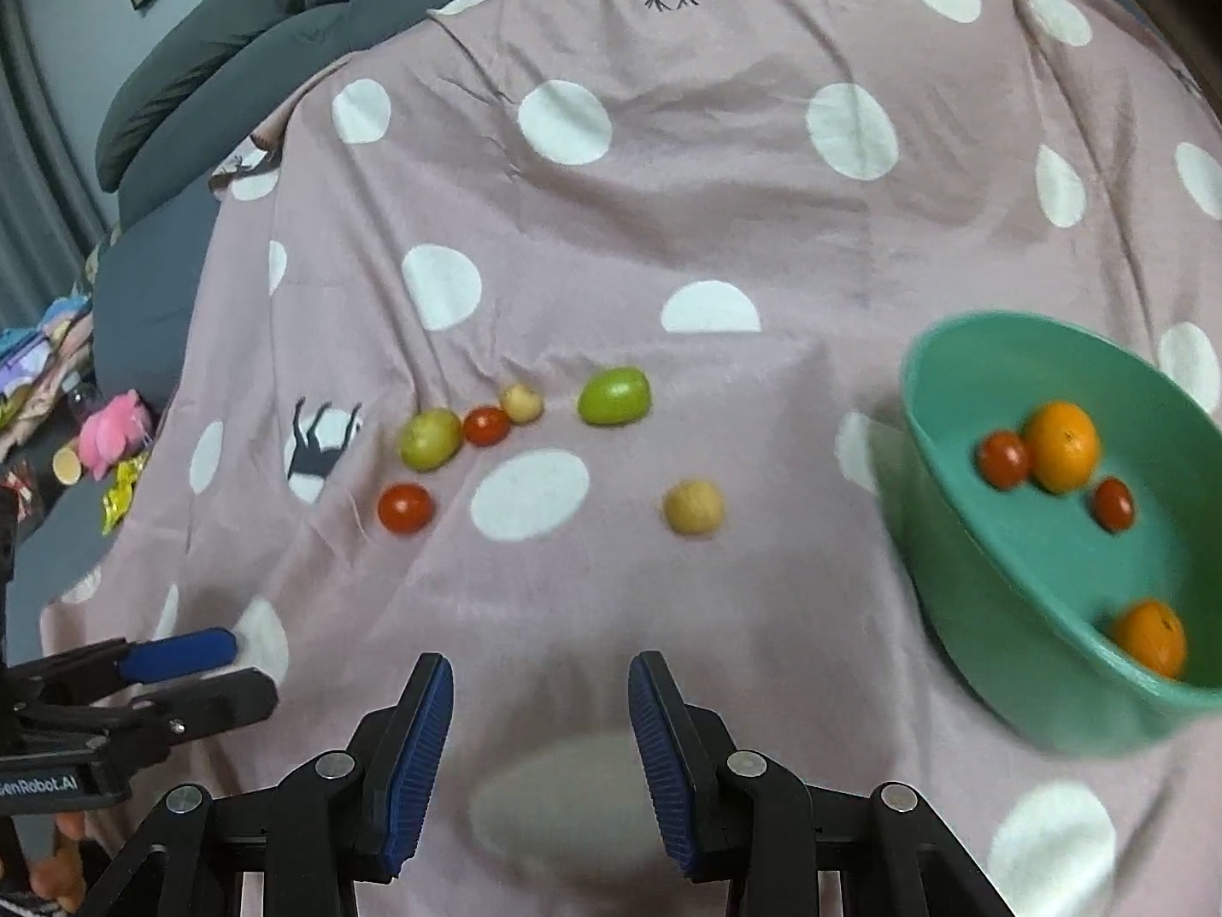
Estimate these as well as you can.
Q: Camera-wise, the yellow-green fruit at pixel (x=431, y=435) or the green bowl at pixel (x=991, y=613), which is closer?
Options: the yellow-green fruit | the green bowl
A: the green bowl
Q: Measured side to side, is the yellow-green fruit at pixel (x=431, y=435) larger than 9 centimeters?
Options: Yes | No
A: No
